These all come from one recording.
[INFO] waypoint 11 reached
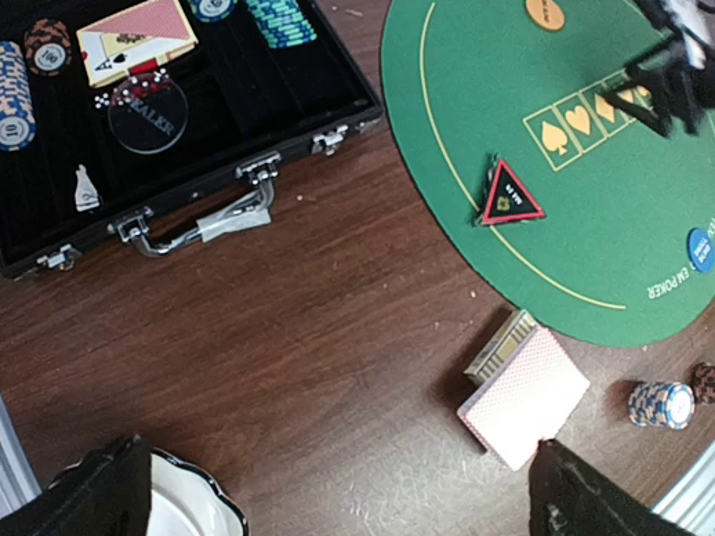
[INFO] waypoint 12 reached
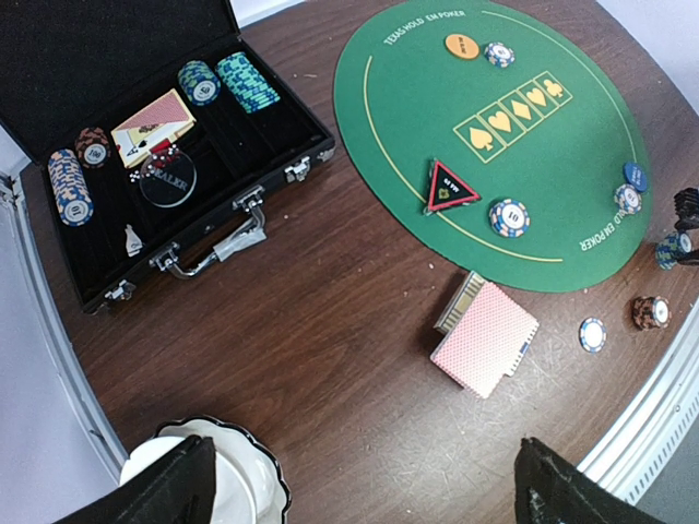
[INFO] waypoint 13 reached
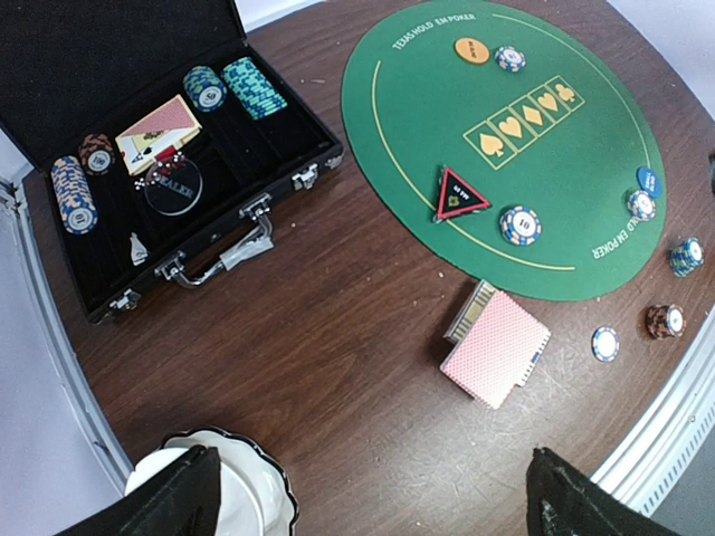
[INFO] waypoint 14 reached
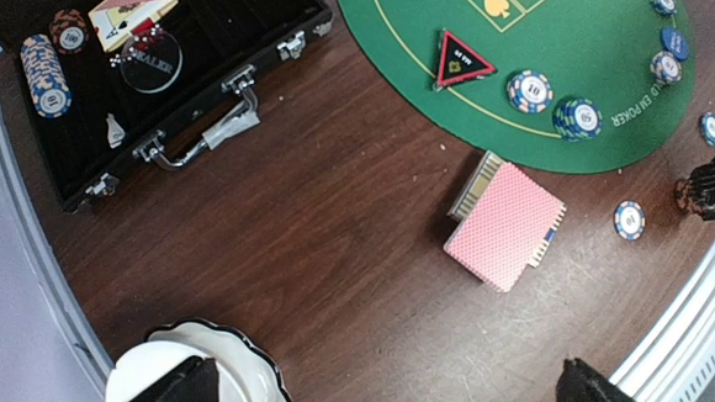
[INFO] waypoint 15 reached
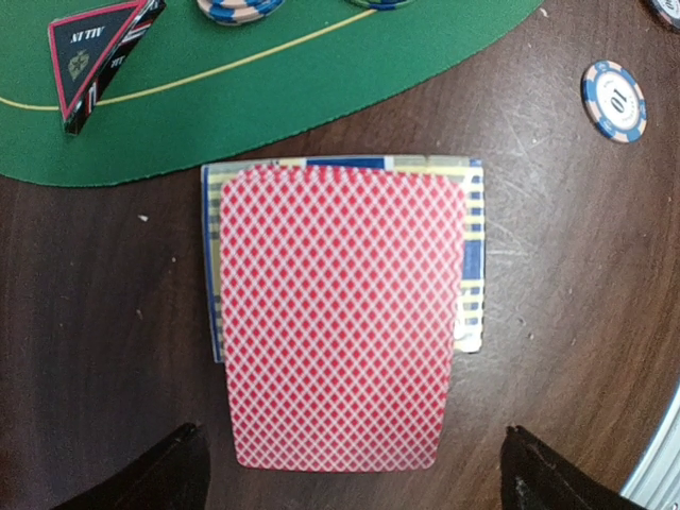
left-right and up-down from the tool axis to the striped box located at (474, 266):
Right by 0.038 meters and up by 0.041 meters
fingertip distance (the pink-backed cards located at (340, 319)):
0.039 meters
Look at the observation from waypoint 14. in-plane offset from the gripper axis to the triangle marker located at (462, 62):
Right by 0.073 meters and up by 0.027 meters
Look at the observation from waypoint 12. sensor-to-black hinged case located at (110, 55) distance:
0.293 meters
